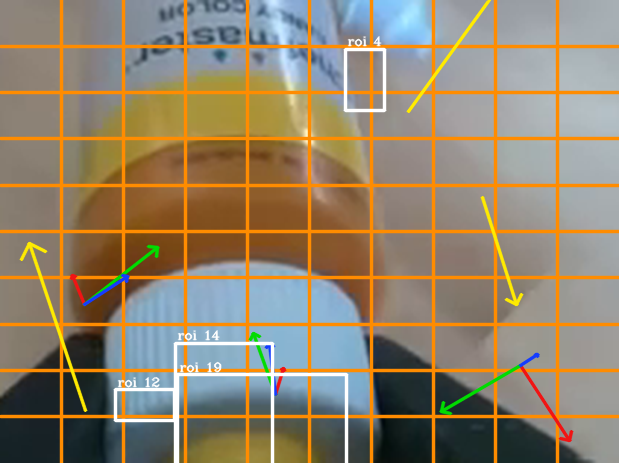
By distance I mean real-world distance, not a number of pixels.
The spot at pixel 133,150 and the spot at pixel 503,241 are 14 centimeters apart.
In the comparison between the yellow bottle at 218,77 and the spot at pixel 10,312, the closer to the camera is the yellow bottle at 218,77.
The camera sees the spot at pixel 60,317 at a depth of 16 centimeters.
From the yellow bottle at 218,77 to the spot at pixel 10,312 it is 8 centimeters.
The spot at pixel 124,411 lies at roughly 9 centimeters from the camera.
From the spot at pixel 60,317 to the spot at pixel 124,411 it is 8 centimeters.
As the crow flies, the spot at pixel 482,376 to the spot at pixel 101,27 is 11 centimeters.
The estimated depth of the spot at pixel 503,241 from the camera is 22 centimeters.
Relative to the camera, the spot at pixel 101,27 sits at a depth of 12 centimeters.
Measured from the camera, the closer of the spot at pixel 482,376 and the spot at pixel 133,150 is the spot at pixel 133,150.
